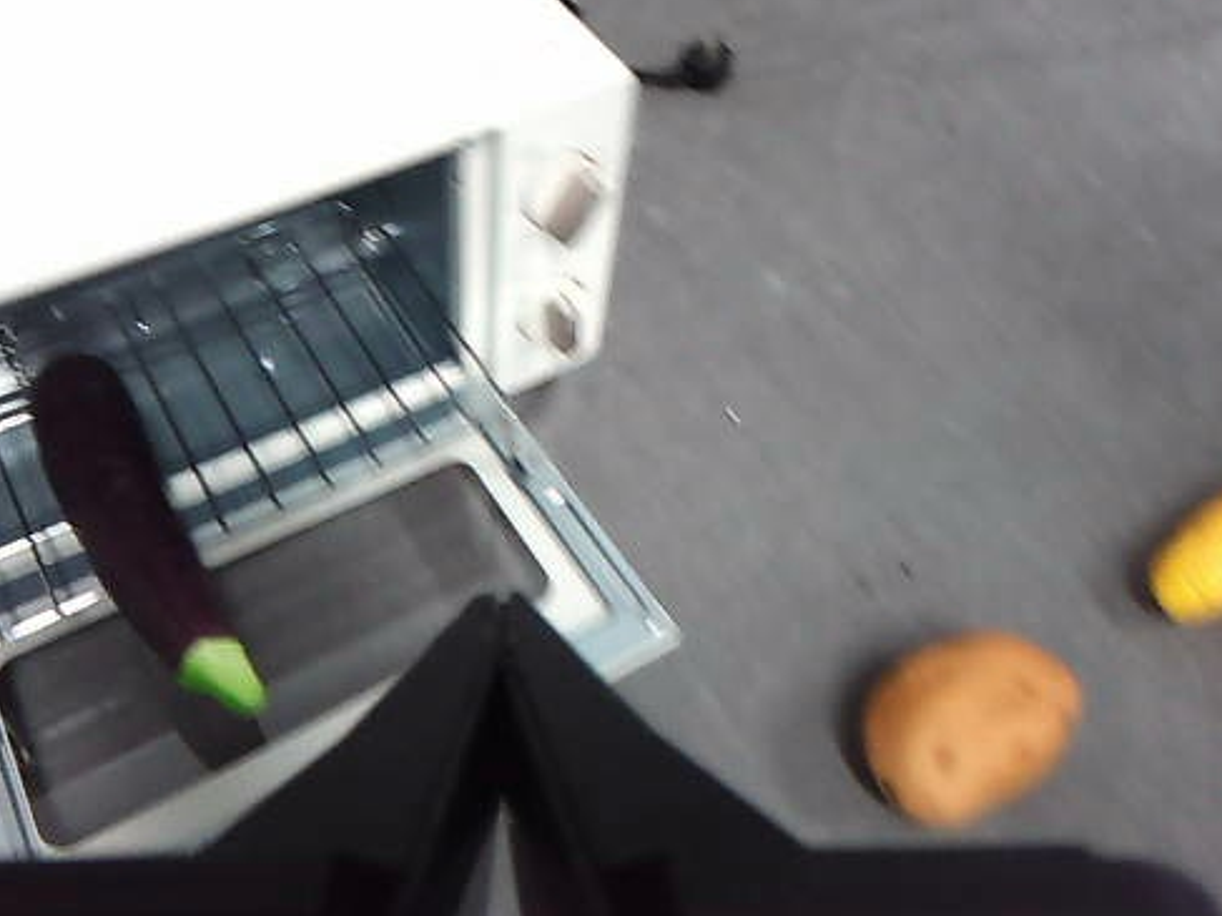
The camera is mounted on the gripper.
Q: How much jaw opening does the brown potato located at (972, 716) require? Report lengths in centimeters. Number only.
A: 9.1
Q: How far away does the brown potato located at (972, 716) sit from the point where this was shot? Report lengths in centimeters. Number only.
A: 45.2
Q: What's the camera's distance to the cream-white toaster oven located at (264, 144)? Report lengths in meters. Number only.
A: 0.430
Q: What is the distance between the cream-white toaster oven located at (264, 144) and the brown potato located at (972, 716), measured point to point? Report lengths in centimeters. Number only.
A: 35.4
